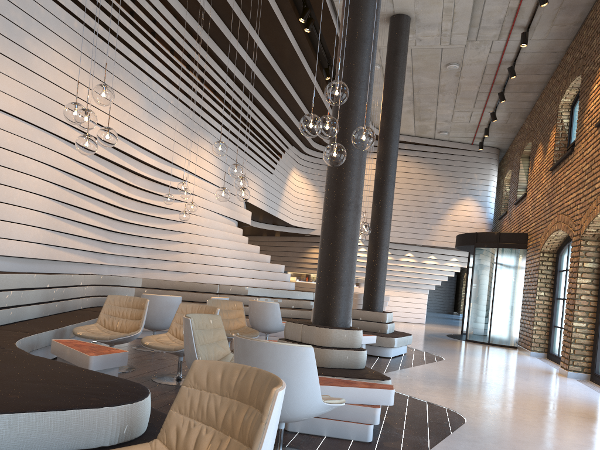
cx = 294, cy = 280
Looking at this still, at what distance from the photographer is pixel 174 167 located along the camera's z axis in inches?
346

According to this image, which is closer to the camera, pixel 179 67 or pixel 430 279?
pixel 179 67

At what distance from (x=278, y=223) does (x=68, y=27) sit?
1079 centimetres

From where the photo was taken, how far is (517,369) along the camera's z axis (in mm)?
8549

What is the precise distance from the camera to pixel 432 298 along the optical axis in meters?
33.4

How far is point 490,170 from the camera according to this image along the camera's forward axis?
17.1m

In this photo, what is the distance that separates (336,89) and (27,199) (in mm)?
3859

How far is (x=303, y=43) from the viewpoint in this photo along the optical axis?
34.5 ft

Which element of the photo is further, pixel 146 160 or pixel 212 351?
pixel 146 160

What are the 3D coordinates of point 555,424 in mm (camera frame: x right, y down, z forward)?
(2439, 1341, 4825)

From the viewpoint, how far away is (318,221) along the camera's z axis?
1714 cm

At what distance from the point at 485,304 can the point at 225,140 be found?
736 centimetres

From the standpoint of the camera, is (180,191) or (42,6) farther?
(180,191)

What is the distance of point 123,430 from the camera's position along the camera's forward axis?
2.09 metres

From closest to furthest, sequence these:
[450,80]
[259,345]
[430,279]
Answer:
[259,345] < [450,80] < [430,279]

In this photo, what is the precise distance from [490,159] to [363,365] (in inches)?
568

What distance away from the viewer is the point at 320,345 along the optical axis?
4695 millimetres

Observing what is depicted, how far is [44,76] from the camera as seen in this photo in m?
5.66

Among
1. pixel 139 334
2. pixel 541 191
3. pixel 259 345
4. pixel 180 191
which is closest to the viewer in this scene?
pixel 259 345

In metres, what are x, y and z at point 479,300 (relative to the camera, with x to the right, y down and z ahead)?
(4.62, 0.50, 12.87)

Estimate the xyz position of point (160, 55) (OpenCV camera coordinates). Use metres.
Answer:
(-2.05, -3.46, 7.92)

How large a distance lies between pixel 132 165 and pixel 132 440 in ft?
20.5

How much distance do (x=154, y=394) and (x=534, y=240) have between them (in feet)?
32.5
